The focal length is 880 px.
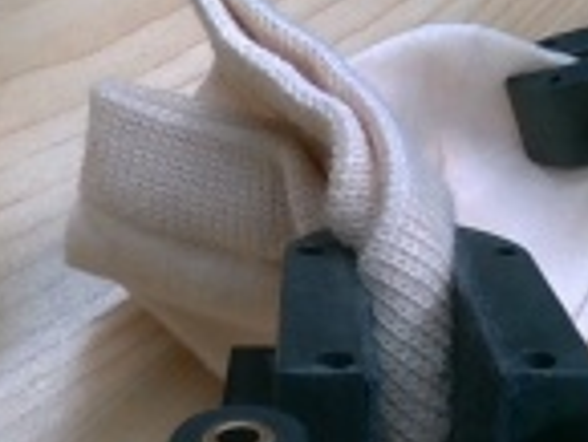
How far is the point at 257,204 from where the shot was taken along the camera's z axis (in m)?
0.110

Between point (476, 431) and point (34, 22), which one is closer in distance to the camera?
point (476, 431)

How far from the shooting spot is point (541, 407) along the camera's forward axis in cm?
7.3

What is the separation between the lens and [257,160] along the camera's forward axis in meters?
0.107

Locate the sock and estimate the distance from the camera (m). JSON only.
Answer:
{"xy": [265, 172], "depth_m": 0.107}

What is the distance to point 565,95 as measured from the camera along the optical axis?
186mm

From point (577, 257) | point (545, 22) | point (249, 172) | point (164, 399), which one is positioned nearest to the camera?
point (249, 172)

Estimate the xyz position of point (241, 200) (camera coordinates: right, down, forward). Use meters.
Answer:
(-0.006, -0.002, 0.110)

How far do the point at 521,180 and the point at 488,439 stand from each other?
0.130m

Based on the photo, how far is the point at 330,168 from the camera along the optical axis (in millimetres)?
102

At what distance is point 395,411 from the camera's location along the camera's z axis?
9.4 centimetres

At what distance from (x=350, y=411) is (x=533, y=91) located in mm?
130

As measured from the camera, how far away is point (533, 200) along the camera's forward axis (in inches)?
7.83

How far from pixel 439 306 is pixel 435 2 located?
17.7 cm

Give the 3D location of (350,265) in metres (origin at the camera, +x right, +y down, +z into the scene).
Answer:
(0.006, 0.005, 0.095)

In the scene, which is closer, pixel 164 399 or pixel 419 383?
pixel 419 383

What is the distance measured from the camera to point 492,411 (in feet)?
0.247

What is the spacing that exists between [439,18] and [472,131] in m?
0.069
